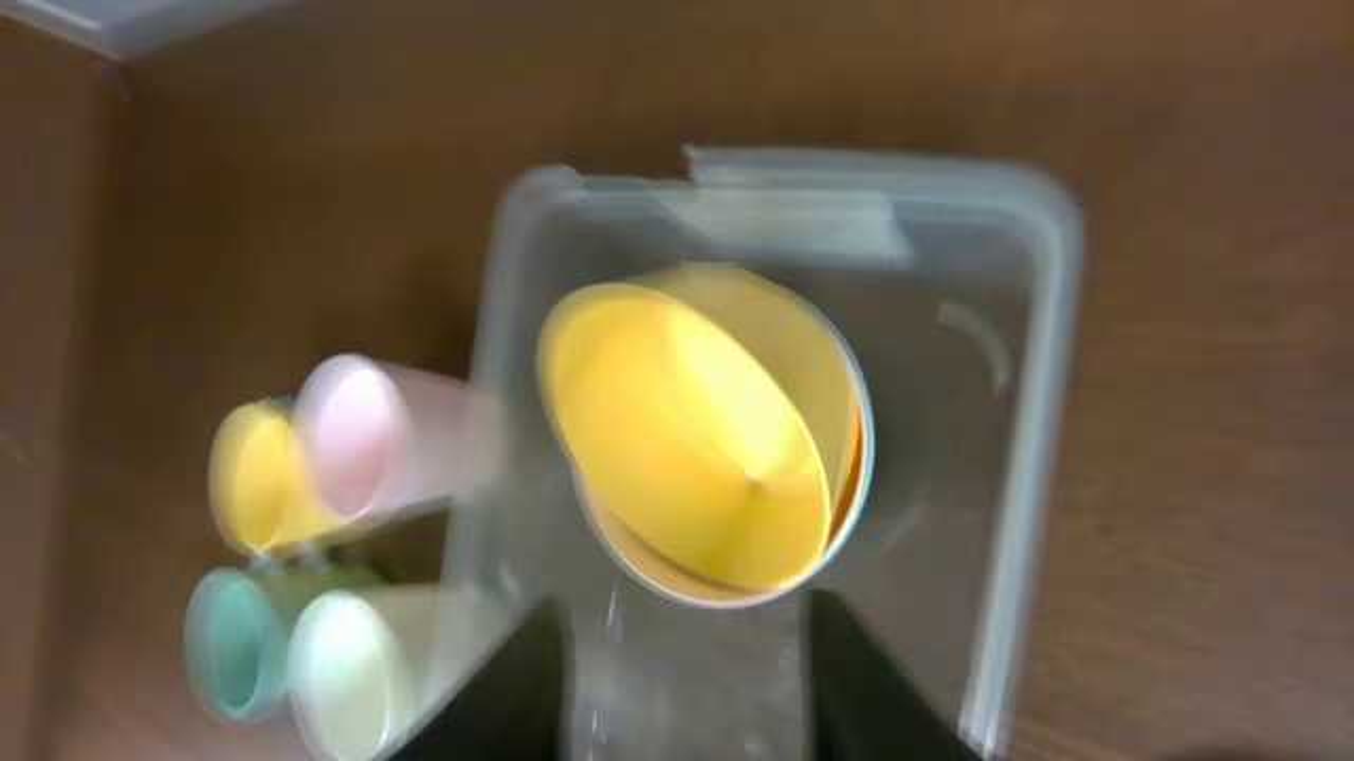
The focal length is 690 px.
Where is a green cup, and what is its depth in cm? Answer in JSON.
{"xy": [246, 605], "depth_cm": 39.1}
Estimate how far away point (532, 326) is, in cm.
25.8
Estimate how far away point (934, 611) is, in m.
0.263
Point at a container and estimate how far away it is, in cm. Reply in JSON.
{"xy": [961, 360], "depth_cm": 26.4}
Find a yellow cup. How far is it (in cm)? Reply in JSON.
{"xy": [269, 514], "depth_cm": 38.0}
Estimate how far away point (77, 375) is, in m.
0.717
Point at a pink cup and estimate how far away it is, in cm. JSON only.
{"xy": [403, 430], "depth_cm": 31.0}
